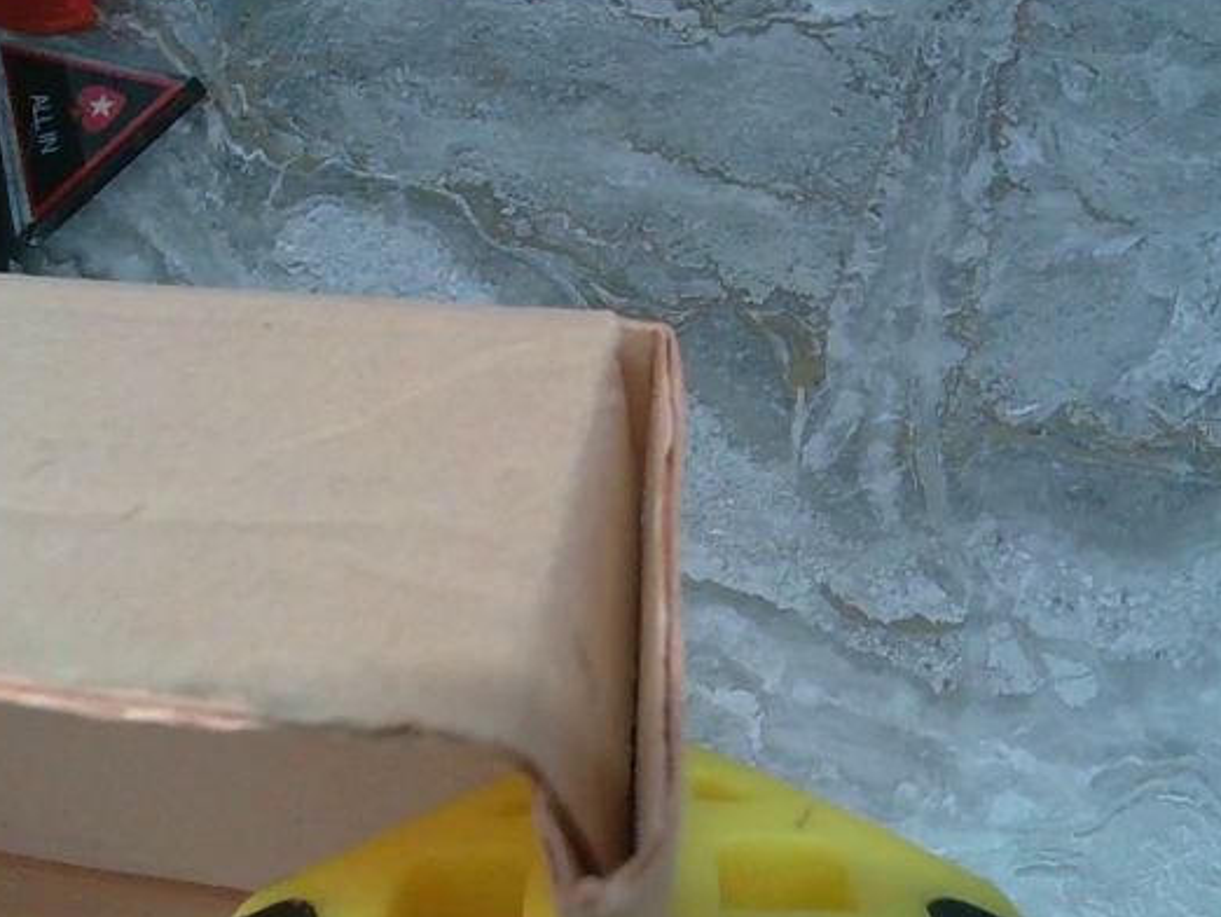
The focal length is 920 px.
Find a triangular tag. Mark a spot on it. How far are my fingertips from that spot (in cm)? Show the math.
Where the fingertips would meet: at (619, 800), depth ≈ 9.3 cm
Triangular tag: at (78, 115), depth ≈ 27.3 cm
Forward = object depth − fingertip depth = 27.3 − 9.3 = 18.0 cm
Right of the fingertips ≈ -16.1 cm
Down from the fingertips ≈ -13.8 cm
Straight-line distance = √(forward² + right² + down²) = √(18.0² + (-16.1)² + (-13.8)²) = 27.8 cm
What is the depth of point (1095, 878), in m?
0.242
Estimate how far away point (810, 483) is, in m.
0.259
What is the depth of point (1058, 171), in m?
0.271
